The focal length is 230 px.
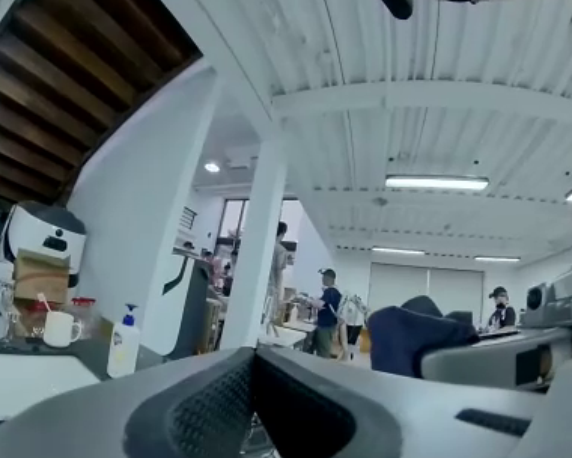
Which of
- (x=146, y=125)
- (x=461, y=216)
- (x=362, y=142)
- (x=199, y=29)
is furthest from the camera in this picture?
(x=461, y=216)

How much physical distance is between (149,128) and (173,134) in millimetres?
394

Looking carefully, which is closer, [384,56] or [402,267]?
[384,56]

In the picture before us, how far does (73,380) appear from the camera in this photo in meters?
0.325

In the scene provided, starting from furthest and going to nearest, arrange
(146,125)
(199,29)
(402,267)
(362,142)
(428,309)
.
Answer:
1. (402,267)
2. (362,142)
3. (146,125)
4. (199,29)
5. (428,309)

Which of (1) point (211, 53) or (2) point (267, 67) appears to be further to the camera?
(2) point (267, 67)

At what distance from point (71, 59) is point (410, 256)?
533.4 cm

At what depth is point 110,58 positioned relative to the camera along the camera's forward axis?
1.167 meters

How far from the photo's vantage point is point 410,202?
334.8cm

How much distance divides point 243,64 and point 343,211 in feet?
10.621

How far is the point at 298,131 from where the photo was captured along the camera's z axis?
2.489 metres

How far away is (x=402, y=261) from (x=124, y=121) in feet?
15.600

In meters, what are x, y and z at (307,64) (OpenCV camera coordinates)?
(0.211, -1.336, 1.646)

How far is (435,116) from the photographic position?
6.325ft

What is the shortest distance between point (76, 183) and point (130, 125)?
0.938 meters

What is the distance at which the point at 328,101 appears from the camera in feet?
5.968

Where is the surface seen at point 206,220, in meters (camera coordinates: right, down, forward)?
(-1.793, -0.198, 4.975)

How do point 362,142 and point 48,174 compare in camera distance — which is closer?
point 48,174

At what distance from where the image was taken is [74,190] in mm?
1799

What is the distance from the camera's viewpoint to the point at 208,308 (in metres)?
1.891

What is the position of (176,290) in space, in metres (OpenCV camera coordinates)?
(-0.797, 0.453, 1.518)

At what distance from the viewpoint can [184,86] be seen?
165.2 cm

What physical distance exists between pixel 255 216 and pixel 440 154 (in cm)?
223.8
